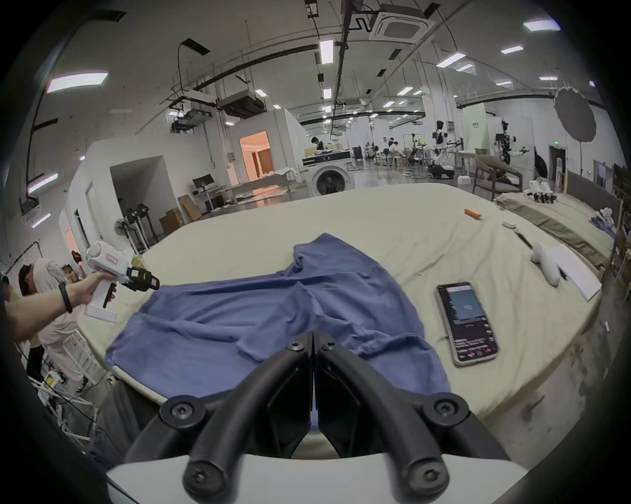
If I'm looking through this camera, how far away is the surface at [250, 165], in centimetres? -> Measured from the camera, the surface at [250, 165] is 671.1 cm away.
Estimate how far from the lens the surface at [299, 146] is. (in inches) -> Looking through the camera, the surface at [299, 146] is about 275.5 in away.
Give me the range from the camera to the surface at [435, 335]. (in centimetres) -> Looking through the camera, the surface at [435, 335] is about 20.9 cm away.
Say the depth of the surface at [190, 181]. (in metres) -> Along the camera's viewing axis, the surface at [190, 181] is 4.962 m out.
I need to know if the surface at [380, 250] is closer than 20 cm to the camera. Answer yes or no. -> no
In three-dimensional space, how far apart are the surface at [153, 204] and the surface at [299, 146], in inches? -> The Euclidean distance from the surface at [153, 204] to the surface at [299, 146] measures 235.6 in.
